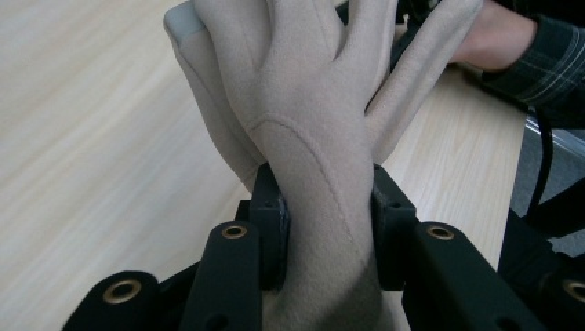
Give me the depth of point (373, 51). I need it in millimeters. Tell me briefly.
=> That's 114 mm.
Estimate the real-world distance between the glove @ (304, 104) and point (316, 94). I need it in millimeters. Tell me briefly.
=> It comes to 5 mm.
From point (113, 153), how far is point (387, 237)? I need it in millimeters. Tell me briefly.
=> It comes to 235 mm.
closest to cam between point (113, 153) and point (316, 94)? Tell me briefly.
=> Point (316, 94), I think.
Camera-to-point (387, 237) range? I need it in millimeters. Tell me briefly.
=> I'd estimate 78 mm.
